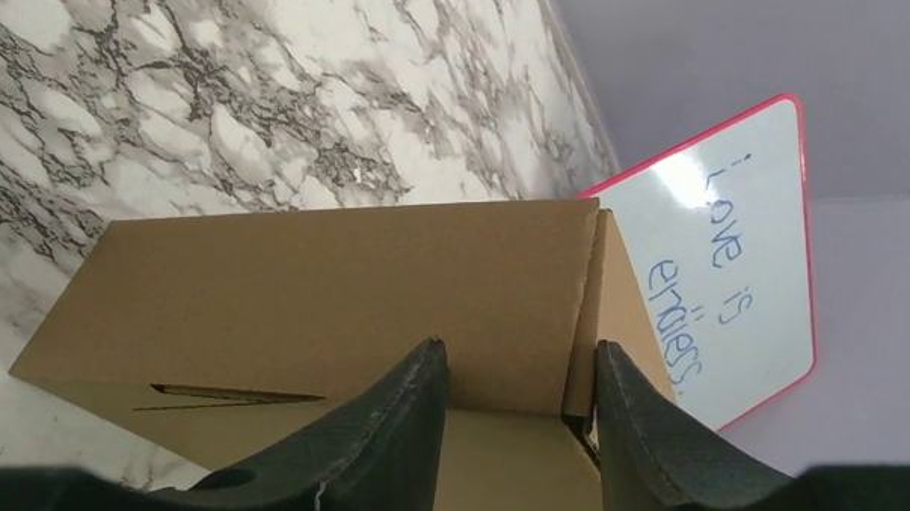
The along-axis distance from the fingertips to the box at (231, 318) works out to 2.7 centimetres.
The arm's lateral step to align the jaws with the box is 8.1 centimetres left.
